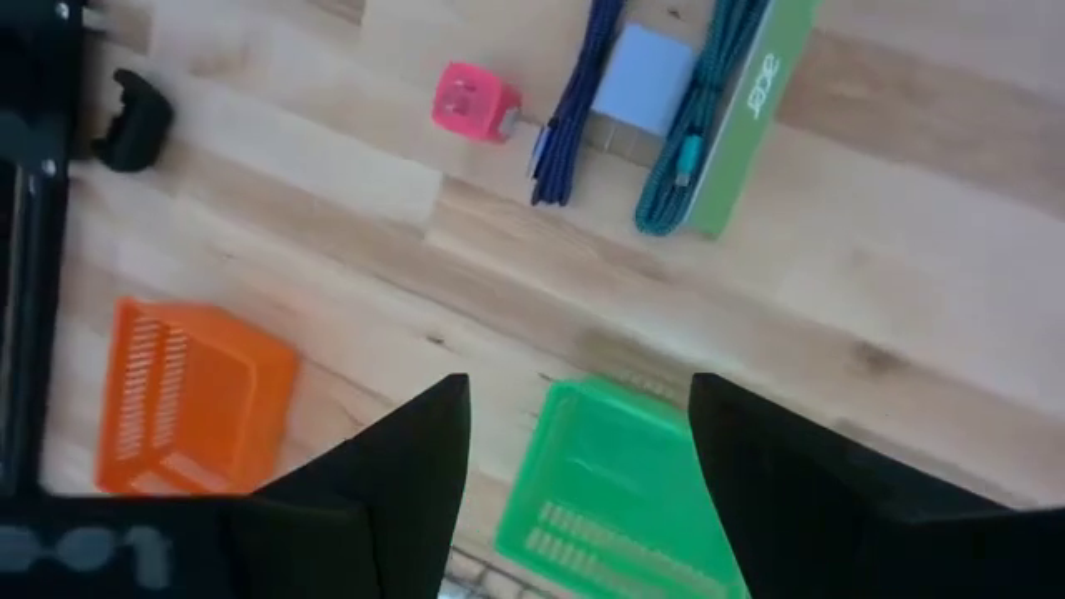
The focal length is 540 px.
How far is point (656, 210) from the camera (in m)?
0.287
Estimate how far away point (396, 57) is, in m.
0.324
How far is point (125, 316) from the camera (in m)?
0.350
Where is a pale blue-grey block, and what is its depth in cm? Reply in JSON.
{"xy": [641, 84], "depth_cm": 26.5}
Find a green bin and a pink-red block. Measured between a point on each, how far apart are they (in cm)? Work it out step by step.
Green bin: pixel (641, 490), depth: about 33.0 cm
Pink-red block: pixel (471, 102), depth: about 27.8 cm
Gap across the image: about 23.9 cm
Depth gap = 33.0 - 27.8 = 5.2 cm
Distance = sqrt(gap across the image^2 + depth gap^2) = sqrt(23.9^2 + 5.2^2) = 24.5 cm
